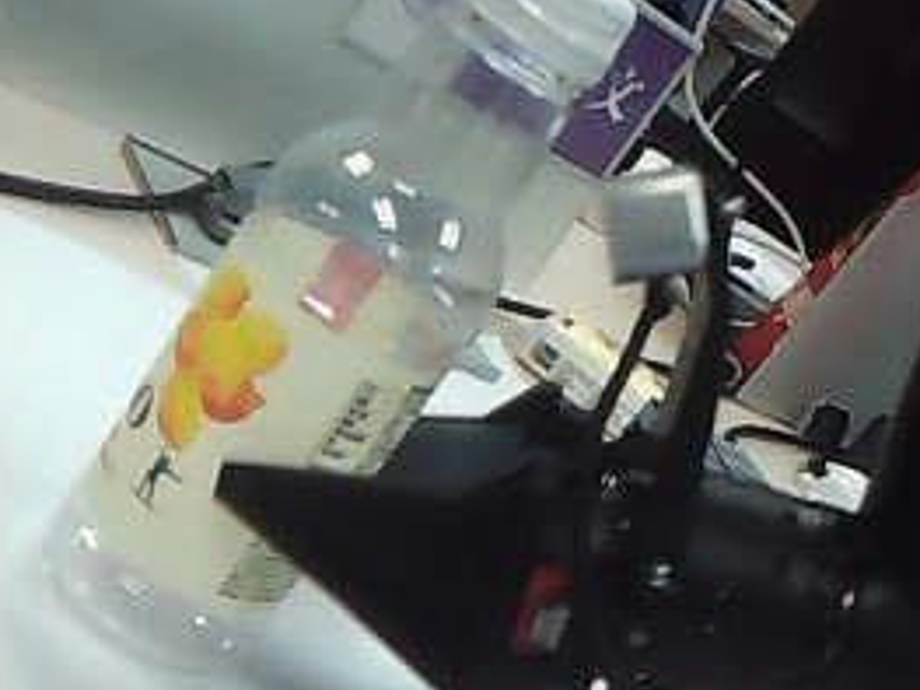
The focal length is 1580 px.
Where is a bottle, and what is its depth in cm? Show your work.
Location: (358, 274)
Edges: (241, 227), (450, 366)
Apparent size = sqrt((450 - 241)**2 + (366 - 227)**2) = 251 px
Actual size ~ 6.0 cm
Distance from the camera = focal length * actual size / apparent size = 1580 * 6.0 / 251 = 37.8 cm
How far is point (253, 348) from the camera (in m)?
0.376
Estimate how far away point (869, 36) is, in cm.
112.6
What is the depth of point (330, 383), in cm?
37.7
